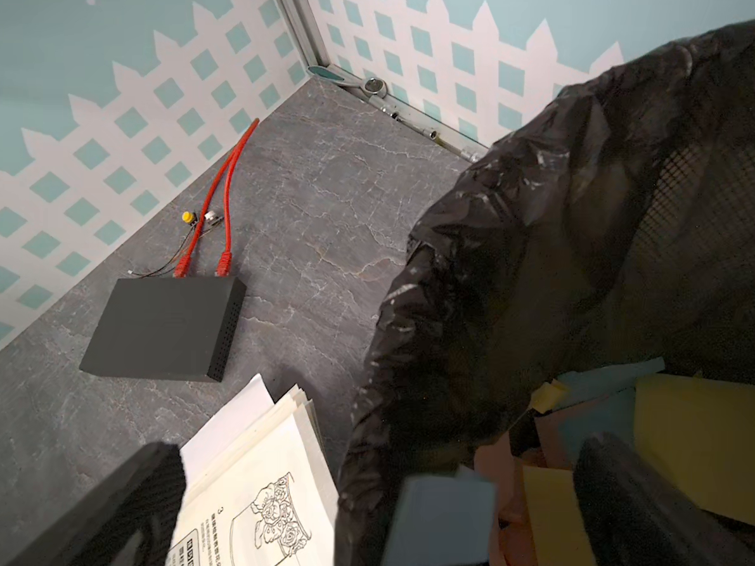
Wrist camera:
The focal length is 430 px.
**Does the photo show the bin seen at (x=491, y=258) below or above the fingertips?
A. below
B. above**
B. above

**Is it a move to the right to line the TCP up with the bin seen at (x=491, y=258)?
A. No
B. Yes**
B. Yes

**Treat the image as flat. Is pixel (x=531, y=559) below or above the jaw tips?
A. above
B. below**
B. below

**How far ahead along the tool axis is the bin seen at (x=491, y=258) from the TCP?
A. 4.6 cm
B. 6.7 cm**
A. 4.6 cm

